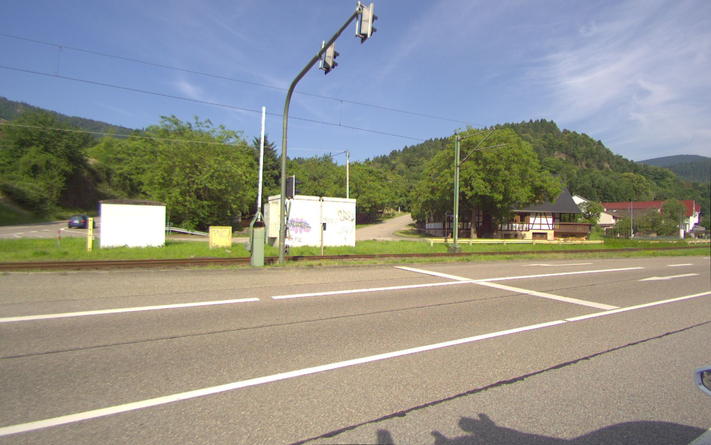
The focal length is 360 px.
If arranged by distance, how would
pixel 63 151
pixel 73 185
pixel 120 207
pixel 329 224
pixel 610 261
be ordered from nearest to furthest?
1. pixel 610 261
2. pixel 120 207
3. pixel 329 224
4. pixel 63 151
5. pixel 73 185

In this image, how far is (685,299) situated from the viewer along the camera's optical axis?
774 cm

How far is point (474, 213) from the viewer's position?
48314 millimetres

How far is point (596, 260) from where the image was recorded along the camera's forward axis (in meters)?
17.1

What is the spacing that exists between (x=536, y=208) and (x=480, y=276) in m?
42.8

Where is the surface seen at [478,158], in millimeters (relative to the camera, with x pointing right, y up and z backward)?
(11909, 6314, -36127)

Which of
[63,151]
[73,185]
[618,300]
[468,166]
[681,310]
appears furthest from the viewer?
[73,185]

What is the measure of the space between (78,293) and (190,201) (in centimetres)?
3288

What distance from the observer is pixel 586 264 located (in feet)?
48.8

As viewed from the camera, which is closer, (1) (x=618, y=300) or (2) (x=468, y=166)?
(1) (x=618, y=300)

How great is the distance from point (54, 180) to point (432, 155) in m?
61.8

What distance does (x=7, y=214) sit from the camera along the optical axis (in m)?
49.5

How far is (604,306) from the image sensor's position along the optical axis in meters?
6.89

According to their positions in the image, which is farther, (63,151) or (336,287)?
(63,151)

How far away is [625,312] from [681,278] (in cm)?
713

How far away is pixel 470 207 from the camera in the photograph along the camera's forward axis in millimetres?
41479

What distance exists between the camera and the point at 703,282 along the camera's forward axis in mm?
10544

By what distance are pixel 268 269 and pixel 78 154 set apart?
78941 mm

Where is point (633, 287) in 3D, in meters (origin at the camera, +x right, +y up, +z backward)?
(6.99, -1.53, -9.27)

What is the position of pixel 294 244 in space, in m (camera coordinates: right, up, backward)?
(-3.70, -1.06, -21.30)

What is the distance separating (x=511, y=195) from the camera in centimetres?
3787

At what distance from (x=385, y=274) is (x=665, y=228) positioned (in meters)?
89.2

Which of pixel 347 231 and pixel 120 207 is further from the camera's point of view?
pixel 347 231
